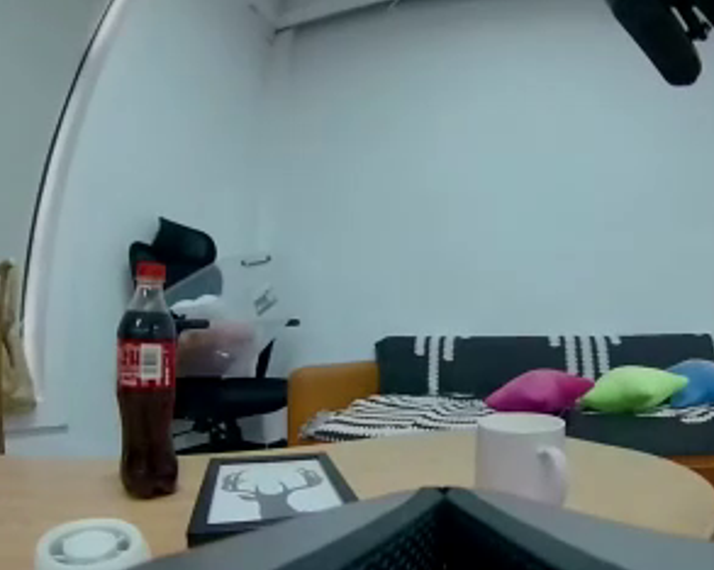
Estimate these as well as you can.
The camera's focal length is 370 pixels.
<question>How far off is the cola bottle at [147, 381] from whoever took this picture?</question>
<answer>0.34 meters</answer>
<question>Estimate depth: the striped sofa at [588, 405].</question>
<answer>0.96 meters</answer>
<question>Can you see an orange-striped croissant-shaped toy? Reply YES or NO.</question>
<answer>NO</answer>
